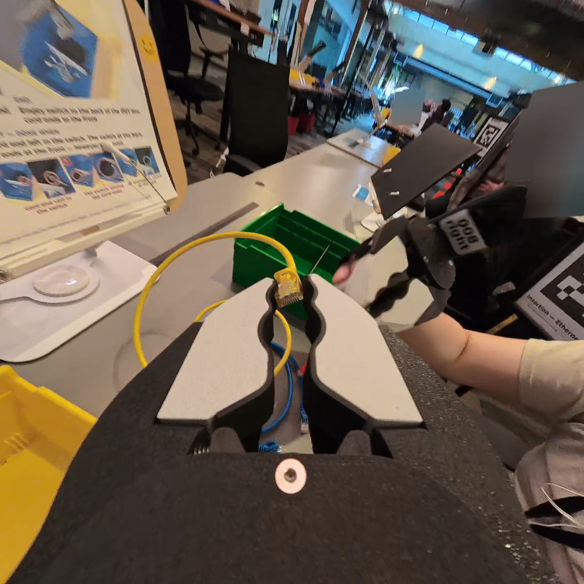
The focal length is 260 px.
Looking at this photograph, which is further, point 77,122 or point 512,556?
point 77,122

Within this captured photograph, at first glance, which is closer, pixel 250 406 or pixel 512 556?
pixel 512 556

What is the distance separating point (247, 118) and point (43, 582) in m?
1.593

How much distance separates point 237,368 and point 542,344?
1.697 feet

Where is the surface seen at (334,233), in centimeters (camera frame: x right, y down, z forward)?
(9.7, -13.2, 58.2)

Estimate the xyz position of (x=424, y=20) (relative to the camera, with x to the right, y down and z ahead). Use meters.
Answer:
(2.497, -5.111, 4.904)

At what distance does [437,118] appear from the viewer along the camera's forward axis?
13.124 feet

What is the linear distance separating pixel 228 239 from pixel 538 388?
62.0 centimetres

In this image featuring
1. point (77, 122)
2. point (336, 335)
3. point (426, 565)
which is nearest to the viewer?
point (426, 565)

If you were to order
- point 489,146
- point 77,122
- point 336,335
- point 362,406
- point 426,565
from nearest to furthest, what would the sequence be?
point 426,565
point 362,406
point 336,335
point 77,122
point 489,146

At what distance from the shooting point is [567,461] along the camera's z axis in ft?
1.146

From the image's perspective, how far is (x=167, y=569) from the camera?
38 mm

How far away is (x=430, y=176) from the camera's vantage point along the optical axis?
0.755 meters

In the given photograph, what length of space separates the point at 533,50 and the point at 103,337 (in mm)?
7211

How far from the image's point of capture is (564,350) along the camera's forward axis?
1.219ft

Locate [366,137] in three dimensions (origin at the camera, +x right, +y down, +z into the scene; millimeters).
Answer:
(667, -1381, 2308)

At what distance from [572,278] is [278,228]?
2.564ft

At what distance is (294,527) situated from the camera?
0.042 m

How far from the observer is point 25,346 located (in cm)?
30.3

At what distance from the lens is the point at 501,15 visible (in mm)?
4123

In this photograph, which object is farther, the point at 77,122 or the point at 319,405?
the point at 77,122

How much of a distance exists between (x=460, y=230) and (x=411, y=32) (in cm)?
728.0

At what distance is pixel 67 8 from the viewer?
0.770 ft
